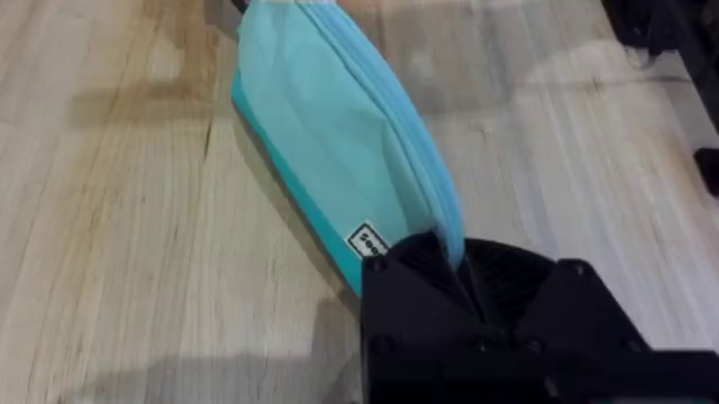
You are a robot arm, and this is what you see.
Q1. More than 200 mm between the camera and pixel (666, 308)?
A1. Yes

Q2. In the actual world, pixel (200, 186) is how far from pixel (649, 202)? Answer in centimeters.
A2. I get 34.4 cm.

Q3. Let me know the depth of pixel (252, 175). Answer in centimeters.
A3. It's about 27.6 cm away.

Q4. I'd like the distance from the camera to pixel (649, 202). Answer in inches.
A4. Roughly 13.0 in from the viewpoint.

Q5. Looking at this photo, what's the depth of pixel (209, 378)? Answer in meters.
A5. I'd say 0.222 m.

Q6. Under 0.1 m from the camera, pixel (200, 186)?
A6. No

